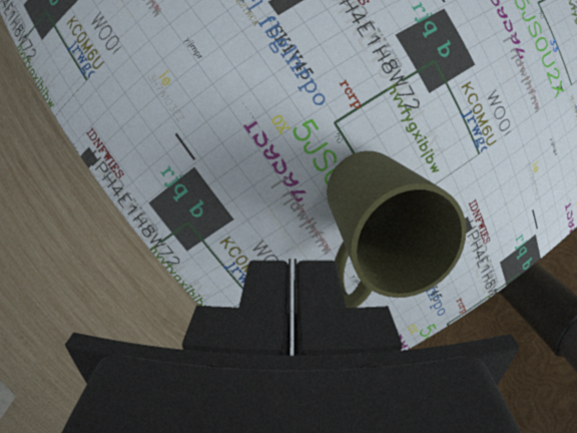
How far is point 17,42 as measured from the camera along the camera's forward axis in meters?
0.20

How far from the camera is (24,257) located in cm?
102.4

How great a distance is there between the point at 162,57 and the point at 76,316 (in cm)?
131.5

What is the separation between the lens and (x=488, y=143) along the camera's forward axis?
0.25 metres

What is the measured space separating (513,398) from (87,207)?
126.5cm

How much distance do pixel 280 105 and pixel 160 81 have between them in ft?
0.33

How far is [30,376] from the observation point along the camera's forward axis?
1304 millimetres

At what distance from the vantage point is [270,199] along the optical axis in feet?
0.87

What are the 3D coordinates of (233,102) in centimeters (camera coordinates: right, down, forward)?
(-4.2, -8.8, 23.8)

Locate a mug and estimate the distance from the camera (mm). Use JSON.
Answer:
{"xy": [396, 231], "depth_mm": 245}

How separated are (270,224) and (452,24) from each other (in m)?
0.23

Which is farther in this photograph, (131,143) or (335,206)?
(131,143)

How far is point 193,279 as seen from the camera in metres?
0.29

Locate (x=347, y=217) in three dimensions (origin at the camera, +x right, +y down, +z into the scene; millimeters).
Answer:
(33, 0, 182)

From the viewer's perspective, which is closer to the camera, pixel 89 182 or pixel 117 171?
pixel 117 171

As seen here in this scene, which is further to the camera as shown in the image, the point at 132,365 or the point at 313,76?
the point at 313,76

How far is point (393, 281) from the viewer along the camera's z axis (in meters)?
0.19

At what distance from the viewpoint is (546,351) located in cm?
44.9
